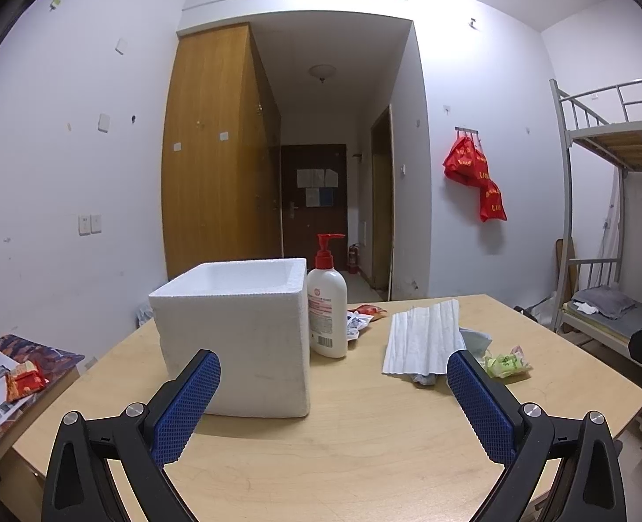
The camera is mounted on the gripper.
Pixel (479, 382) has a depth from the camera of 8 centimeters.
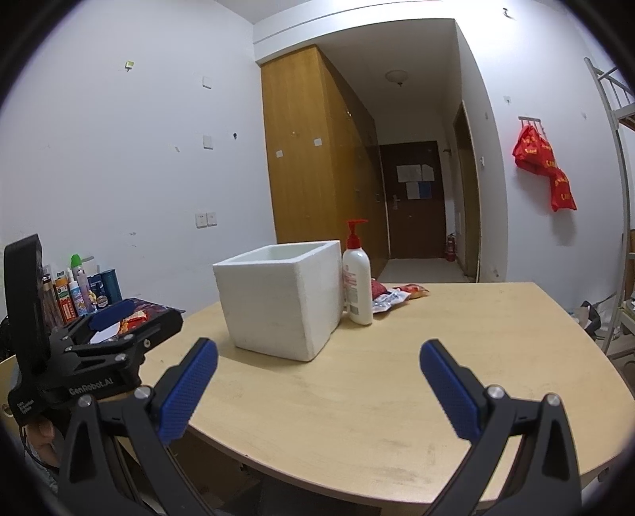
Pixel (285, 309) has a depth from the camera of 35 centimeters.
